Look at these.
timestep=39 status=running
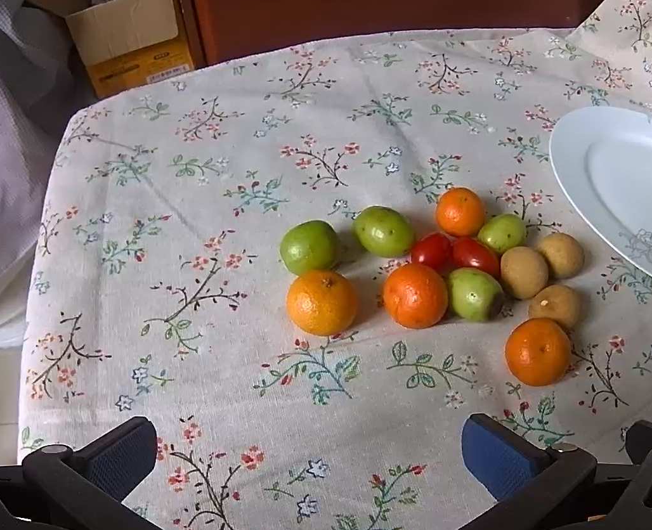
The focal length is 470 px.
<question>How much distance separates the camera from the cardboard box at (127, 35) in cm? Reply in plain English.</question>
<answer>The range from the camera to the cardboard box at (127, 35) is 46 cm.</answer>
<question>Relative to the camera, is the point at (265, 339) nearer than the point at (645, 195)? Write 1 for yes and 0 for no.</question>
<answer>1</answer>
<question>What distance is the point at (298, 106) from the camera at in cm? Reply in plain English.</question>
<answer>Seen from the camera, the point at (298, 106) lies at a depth of 36 cm.</answer>
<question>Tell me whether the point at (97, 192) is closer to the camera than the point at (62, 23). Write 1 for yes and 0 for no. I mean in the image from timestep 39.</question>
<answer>1</answer>
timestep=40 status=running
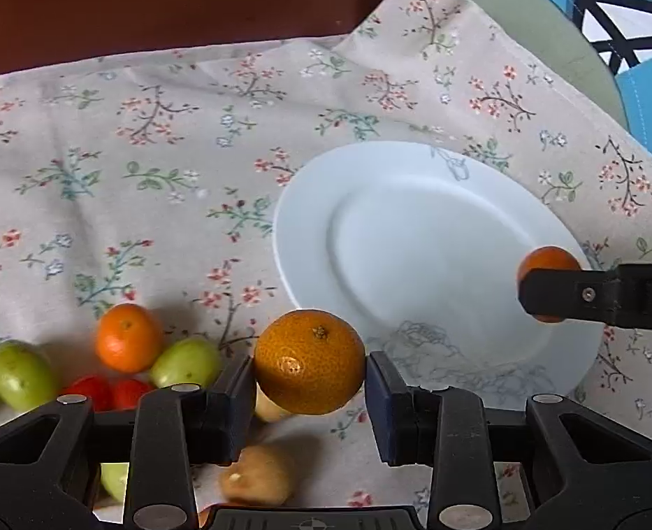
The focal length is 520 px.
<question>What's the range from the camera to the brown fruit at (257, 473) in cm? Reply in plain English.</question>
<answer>Seen from the camera, the brown fruit at (257, 473) lies at a depth of 18 cm.</answer>
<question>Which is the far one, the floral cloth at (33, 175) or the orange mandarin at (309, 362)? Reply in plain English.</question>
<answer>Between the floral cloth at (33, 175) and the orange mandarin at (309, 362), the object deeper in the scene is the floral cloth.</answer>
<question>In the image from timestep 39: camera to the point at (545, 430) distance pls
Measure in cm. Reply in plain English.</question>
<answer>The camera's distance to the point at (545, 430) comes out to 20 cm.</answer>
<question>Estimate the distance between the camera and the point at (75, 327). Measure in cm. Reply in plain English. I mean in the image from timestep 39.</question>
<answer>The camera's distance to the point at (75, 327) comes out to 24 cm.</answer>
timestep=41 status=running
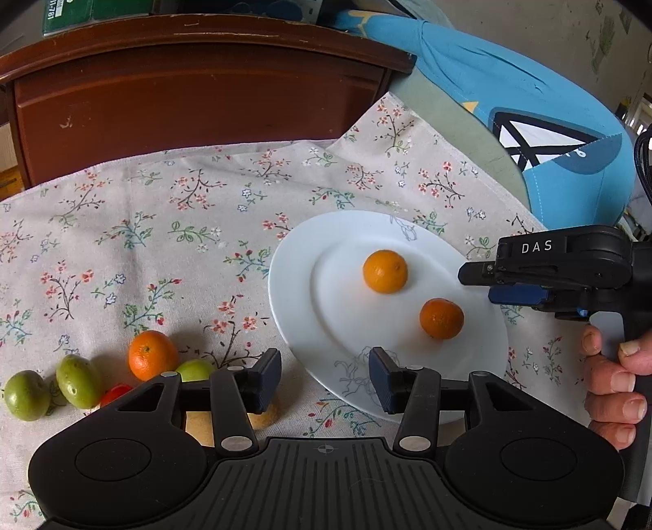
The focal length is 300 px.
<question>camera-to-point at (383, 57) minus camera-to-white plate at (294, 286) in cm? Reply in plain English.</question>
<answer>In this image, the point at (383, 57) is behind the white plate at (294, 286) by roughly 7 cm.</answer>
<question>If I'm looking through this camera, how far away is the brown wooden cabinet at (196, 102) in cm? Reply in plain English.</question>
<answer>The range from the camera to the brown wooden cabinet at (196, 102) is 26 cm.</answer>
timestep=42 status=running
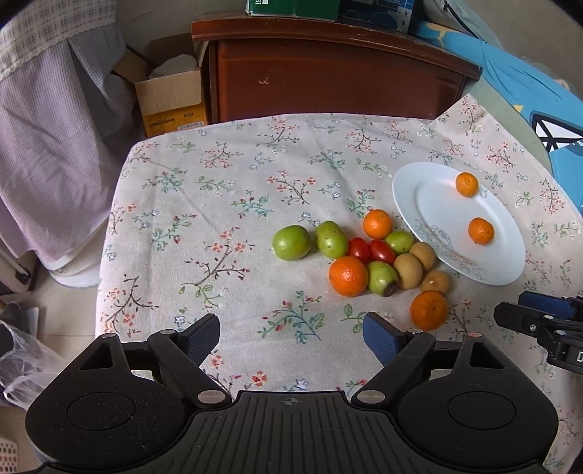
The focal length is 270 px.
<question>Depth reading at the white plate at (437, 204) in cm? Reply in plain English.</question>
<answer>The distance between the lens and the white plate at (437, 204) is 30 cm.</answer>
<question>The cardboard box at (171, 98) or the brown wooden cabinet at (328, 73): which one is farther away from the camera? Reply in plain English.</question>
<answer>Between the brown wooden cabinet at (328, 73) and the cardboard box at (171, 98), the one that lies farther from the camera is the cardboard box.</answer>
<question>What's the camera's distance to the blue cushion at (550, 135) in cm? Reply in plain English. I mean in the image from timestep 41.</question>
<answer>The blue cushion at (550, 135) is at a depth of 20 cm.</answer>
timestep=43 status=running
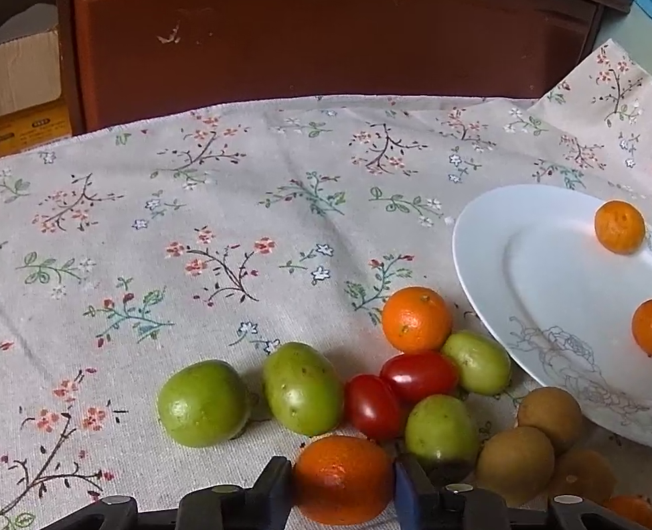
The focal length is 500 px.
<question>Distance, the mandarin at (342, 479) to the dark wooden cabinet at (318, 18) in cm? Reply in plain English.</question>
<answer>The direct distance between the mandarin at (342, 479) and the dark wooden cabinet at (318, 18) works out to 31 cm.</answer>
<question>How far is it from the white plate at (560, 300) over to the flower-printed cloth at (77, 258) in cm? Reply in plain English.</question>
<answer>Measured point to point, the white plate at (560, 300) and the flower-printed cloth at (77, 258) are 25 cm apart.</answer>
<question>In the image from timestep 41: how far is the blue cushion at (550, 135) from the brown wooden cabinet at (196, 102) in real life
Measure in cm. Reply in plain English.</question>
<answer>The segment joining the brown wooden cabinet at (196, 102) and the blue cushion at (550, 135) has a length of 35 cm.</answer>
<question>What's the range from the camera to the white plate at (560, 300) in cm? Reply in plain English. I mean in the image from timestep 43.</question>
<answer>The white plate at (560, 300) sits 25 cm from the camera.</answer>
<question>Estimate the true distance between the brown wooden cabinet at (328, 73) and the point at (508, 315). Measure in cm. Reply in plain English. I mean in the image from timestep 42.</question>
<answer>The distance from the brown wooden cabinet at (328, 73) to the point at (508, 315) is 38 cm.</answer>
